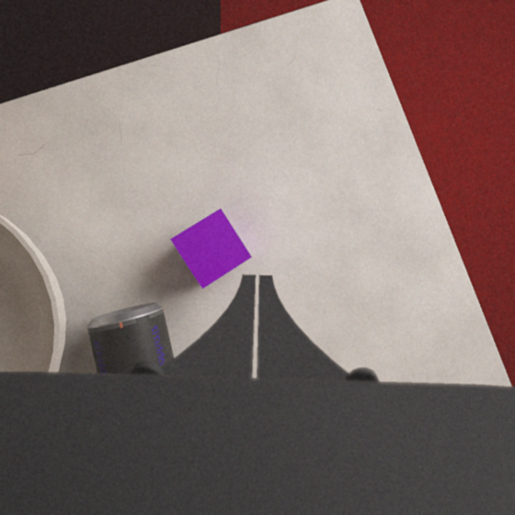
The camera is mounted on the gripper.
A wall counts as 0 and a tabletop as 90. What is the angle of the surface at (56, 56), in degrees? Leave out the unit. 0
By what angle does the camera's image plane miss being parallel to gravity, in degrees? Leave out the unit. 83
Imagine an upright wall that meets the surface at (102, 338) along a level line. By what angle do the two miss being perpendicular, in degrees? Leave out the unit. 24
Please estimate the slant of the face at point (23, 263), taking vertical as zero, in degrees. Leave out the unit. 52
